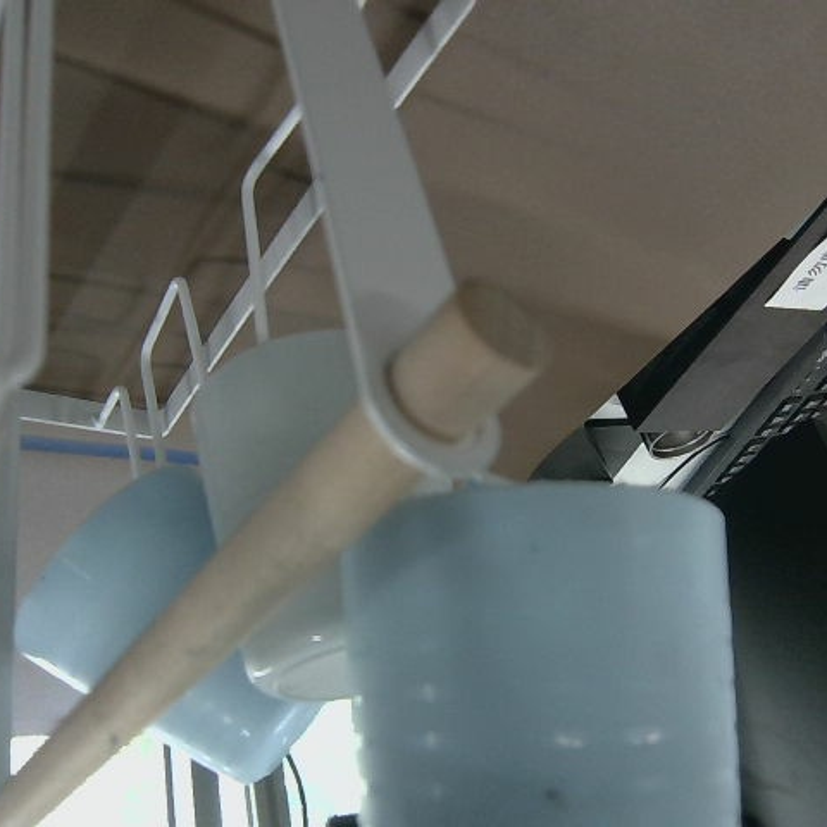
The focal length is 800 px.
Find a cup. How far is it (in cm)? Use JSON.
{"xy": [538, 629], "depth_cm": 10.9}
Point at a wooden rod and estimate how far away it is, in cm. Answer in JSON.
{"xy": [478, 352], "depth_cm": 8.6}
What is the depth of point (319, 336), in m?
0.22
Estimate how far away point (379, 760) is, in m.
0.12
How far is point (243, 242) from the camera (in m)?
0.28
